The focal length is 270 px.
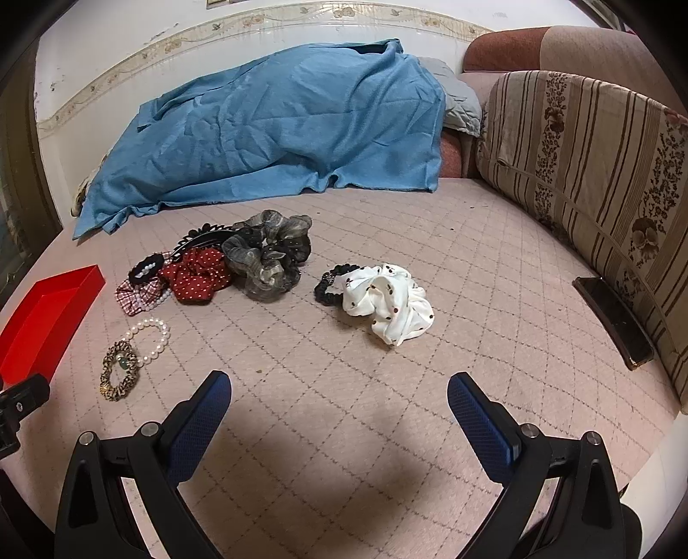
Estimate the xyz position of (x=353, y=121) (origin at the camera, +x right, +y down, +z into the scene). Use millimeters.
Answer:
(29, -376, 477)

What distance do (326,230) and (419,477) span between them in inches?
12.83

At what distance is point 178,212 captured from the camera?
48.0 centimetres

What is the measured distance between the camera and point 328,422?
167mm

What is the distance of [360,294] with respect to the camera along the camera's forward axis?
0.20 metres

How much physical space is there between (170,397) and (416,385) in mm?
199

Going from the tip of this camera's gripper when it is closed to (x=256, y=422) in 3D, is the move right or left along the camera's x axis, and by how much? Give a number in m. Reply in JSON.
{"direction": "left", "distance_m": 0.060}

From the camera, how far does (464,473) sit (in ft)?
0.42

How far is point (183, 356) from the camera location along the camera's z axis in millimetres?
209

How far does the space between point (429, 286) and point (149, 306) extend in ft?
1.06

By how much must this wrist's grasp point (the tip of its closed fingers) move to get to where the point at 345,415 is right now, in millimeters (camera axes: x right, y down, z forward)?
(3, 46, 41)

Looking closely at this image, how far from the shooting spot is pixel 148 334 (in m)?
0.23

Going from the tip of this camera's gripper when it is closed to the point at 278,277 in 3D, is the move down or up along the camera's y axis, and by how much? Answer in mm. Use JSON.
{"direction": "up", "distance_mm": 55}

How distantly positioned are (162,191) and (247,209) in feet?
0.95

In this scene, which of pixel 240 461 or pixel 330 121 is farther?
pixel 330 121

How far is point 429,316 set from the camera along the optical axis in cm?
22.0

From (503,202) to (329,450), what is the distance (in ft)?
1.88

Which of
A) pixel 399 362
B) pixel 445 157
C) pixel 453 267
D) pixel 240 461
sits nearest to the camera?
pixel 240 461

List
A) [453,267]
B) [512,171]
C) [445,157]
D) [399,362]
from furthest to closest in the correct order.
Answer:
[445,157], [512,171], [453,267], [399,362]

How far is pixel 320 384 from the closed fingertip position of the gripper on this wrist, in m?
0.07

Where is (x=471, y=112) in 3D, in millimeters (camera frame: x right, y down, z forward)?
(323, -455, 470)

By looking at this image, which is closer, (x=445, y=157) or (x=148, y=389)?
(x=148, y=389)

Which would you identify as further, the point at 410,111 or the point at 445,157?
the point at 445,157

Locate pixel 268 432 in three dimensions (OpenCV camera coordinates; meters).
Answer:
(-0.049, 0.093, 0.159)

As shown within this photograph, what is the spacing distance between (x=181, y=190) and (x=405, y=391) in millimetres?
626

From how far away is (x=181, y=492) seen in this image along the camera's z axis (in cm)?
11.6

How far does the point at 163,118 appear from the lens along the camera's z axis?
1.772ft
